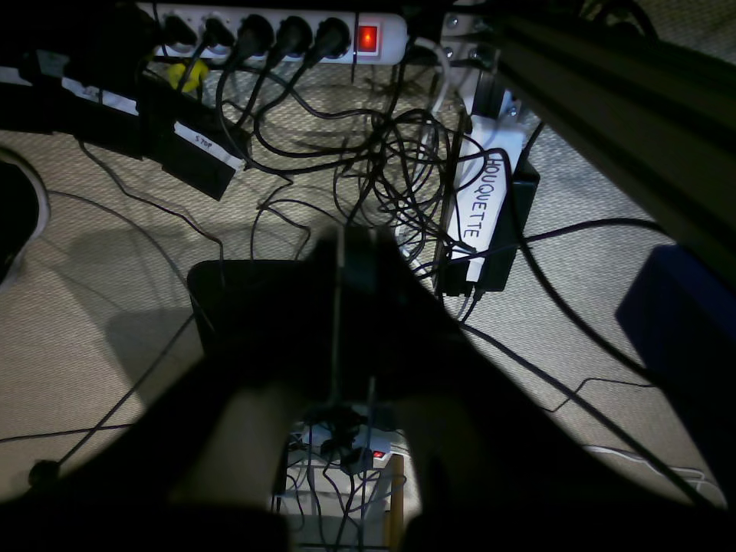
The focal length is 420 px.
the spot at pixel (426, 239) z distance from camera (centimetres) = 64
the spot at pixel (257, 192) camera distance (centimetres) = 67
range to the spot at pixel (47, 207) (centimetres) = 69
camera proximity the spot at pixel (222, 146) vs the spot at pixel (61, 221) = spot at pixel (222, 146)
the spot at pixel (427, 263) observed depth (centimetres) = 65
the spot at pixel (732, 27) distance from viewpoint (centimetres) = 58
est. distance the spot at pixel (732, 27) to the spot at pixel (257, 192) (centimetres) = 71
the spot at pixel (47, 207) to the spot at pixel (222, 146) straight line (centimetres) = 38
